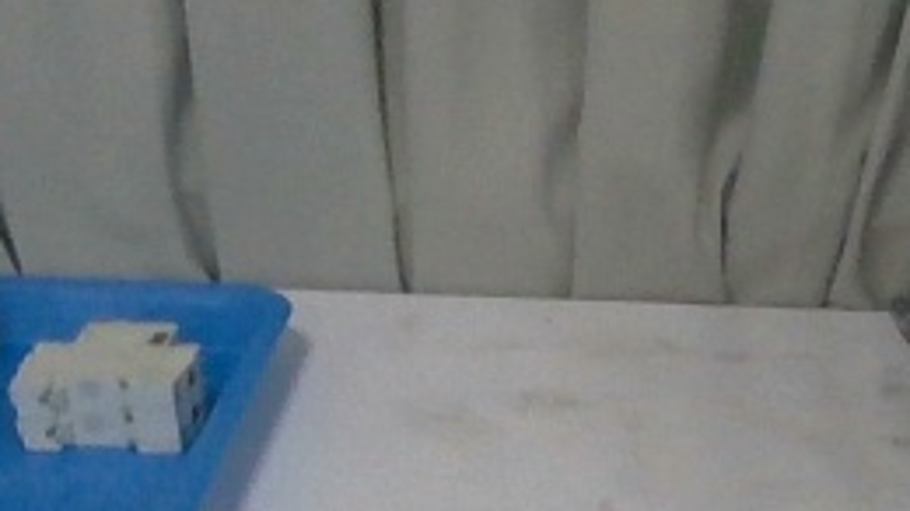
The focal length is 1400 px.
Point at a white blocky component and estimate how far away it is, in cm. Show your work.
Pixel: (110, 390)
Opposite edges: (12, 388), (204, 388)
Size in the image = 204 − 12 = 192 px
Physical size ≈ 8.4 cm
Depth = focal length × physical size ÷ size in the image = 1400 × 8.4 ÷ 192 = 61.2 cm
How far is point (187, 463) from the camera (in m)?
0.597
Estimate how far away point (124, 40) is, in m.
0.705
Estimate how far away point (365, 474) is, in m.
0.636
